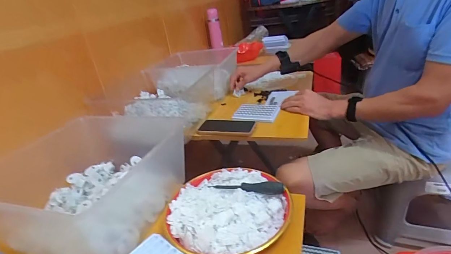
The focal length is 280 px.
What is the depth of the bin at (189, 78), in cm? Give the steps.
Opposite edges: (143, 75), (236, 65)
Actual size ≈ 38.9 cm
Size in the image = √((236 − 143)² + (75 − 65)²) = 94 px
Depth = focal length × actual size / size in the image = 280 × 38.9 / 94 = 115.9 cm
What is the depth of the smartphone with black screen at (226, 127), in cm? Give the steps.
Opposite edges: (199, 126), (254, 128)
Actual size ≈ 16.1 cm
Size in the image = √((254 − 199)² + (128 − 126)²) = 55 px
Depth = focal length × actual size / size in the image = 280 × 16.1 / 55 = 82.0 cm
